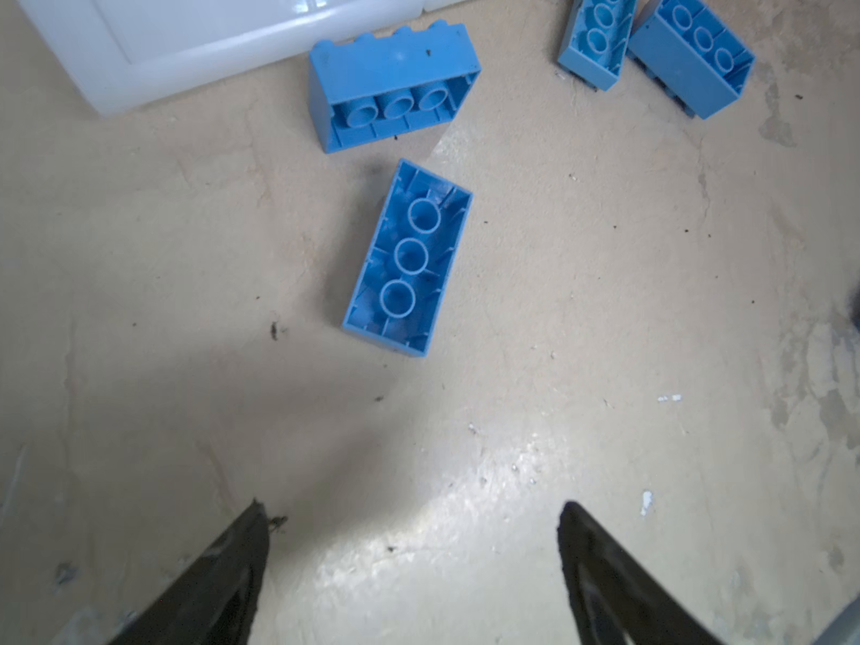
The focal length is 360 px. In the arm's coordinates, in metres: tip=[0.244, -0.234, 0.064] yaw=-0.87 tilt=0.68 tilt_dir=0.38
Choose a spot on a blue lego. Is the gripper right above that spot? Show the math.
Blue lego: pixel (388, 86)
Spot straight below the gripper: (377, 472)
Offset right in the picture ≈ -0.004 m
Offset up in the picture ≈ 0.132 m
Picture right, in the arm's axes = (cos(yaw), sin(yaw)) = (cos(-0.87), sin(-0.87)) = (0.645, -0.764)
Picture up, in the arm's axes = (-sin(yaw), cos(yaw)) = (0.764, 0.645)
Move = offset right * picture right + offset up * picture up = -0.004 * (0.645, -0.764) + 0.132 * (0.764, 0.645) = (0.098, 0.088) m
New position = tip + move = (0.244, -0.234) + (0.098, 0.088) = (0.342, -0.146) m
Distance to move = sqrt(0.098^2 + 0.088^2) = 0.132 m
Lined up (within 0.02 m)? 0.132 >= 0.02, so no
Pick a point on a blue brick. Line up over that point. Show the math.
Blue brick: pixel (686, 48)
Spot straight below the gripper: (377, 472)
Offset right in the picture ≈ 0.153 m
Offset up in the picture ≈ 0.191 m
Picture right, in the arm's axes = (cos(yaw), sin(yaw)) = (cos(-0.87), sin(-0.87)) = (0.645, -0.764)
Picture up, in the arm's axes = (-sin(yaw), cos(yaw)) = (0.764, 0.645)
Move = offset right * picture right + offset up * picture up = 0.153 * (0.645, -0.764) + 0.191 * (0.764, 0.645) = (0.245, 0.006) m
New position = tip + move = (0.244, -0.234) + (0.245, 0.006) = (0.489, -0.228) m
Distance to move = sqrt(0.245^2 + 0.006^2) = 0.245 m
Lined up before moving (within 0.02 m)? 0.245 >= 0.02, so no
